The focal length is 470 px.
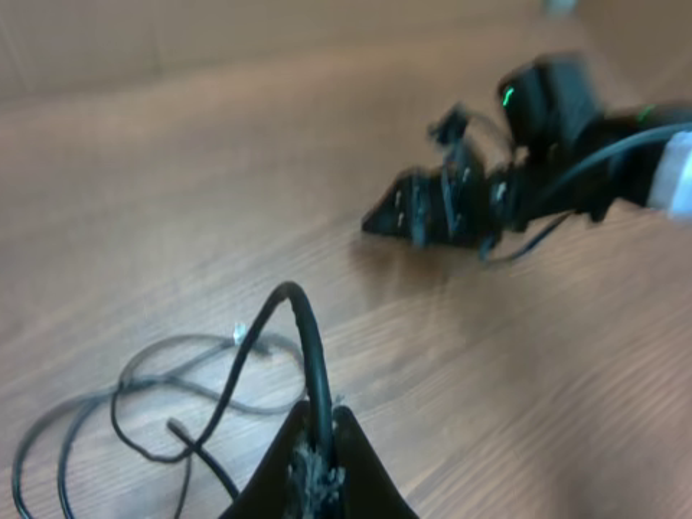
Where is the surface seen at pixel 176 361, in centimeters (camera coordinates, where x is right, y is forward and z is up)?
(-16.2, 44.1, -9.7)

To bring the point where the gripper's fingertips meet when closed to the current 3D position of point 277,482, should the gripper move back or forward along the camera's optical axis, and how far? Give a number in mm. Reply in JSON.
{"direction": "back", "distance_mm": 33}

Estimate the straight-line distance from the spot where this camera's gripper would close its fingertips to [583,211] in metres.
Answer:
0.36

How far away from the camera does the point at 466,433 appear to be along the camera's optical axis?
48.9 centimetres

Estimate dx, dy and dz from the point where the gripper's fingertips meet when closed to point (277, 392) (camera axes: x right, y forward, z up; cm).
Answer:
(-6.2, 35.9, -9.6)

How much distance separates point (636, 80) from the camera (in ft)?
2.68

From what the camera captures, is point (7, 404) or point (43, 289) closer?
point (7, 404)

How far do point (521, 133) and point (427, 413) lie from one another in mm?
287

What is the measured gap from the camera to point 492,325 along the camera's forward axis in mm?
553

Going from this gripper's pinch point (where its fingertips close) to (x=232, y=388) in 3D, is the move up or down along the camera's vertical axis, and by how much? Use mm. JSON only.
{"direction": "down", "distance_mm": 87}

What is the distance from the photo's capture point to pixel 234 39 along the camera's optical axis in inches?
23.00

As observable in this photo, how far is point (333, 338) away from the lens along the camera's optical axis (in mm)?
493

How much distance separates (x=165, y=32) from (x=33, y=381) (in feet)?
1.30

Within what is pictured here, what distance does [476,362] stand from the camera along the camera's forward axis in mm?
526

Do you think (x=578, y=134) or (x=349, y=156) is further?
(x=349, y=156)

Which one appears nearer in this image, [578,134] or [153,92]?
[578,134]

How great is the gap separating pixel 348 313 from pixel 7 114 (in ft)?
1.43

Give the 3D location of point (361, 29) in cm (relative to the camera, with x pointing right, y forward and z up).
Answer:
(2.2, 67.7, 33.3)

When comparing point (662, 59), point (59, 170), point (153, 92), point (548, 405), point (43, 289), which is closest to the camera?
point (43, 289)

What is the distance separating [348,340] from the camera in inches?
19.56

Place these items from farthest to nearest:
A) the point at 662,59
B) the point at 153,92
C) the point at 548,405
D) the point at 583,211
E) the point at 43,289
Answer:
1. the point at 662,59
2. the point at 153,92
3. the point at 548,405
4. the point at 43,289
5. the point at 583,211

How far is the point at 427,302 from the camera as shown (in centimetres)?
54.2

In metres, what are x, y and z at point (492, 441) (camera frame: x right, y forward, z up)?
(0.153, 0.493, -0.191)

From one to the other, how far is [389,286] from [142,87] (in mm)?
386

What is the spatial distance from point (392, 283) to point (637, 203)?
26.8 centimetres

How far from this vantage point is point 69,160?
49.8cm

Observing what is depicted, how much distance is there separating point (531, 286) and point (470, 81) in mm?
339
